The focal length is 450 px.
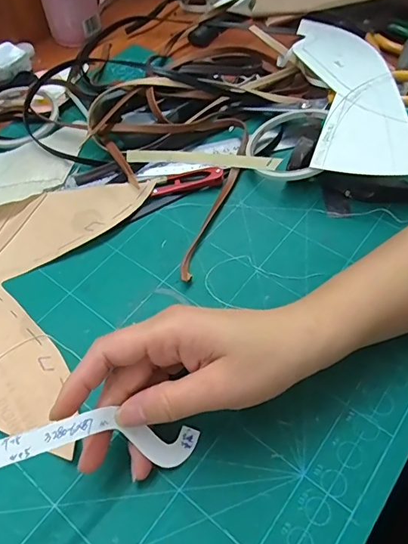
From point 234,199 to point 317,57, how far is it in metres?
0.181

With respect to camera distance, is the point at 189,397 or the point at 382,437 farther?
the point at 382,437

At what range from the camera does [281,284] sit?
1.098 ft

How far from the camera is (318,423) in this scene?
0.279 m

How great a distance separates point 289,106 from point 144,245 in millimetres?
199

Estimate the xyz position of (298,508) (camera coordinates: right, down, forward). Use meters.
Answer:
(0.051, 0.129, 0.254)

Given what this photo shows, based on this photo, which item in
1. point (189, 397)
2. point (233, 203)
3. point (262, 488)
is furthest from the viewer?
point (233, 203)

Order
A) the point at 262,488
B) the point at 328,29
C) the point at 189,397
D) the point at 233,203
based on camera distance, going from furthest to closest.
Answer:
the point at 328,29 → the point at 233,203 → the point at 262,488 → the point at 189,397

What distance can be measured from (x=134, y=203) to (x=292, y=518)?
0.827 feet

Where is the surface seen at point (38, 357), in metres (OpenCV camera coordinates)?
(-0.113, 0.058, 0.307)

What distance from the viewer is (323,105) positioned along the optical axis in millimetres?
413

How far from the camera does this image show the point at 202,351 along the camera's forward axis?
0.782 feet

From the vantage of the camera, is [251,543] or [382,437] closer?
[251,543]

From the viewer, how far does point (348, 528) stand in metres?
0.248

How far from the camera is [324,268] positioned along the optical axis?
0.341 m

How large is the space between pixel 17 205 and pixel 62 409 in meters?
0.210

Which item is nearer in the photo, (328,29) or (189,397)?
(189,397)

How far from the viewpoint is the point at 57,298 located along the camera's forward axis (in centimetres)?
33.5

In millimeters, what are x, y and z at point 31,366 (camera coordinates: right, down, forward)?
(-117, 64, 304)

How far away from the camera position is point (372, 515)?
0.251 m

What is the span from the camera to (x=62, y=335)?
0.317 metres

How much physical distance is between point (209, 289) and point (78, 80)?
31.0cm

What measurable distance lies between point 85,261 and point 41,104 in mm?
216
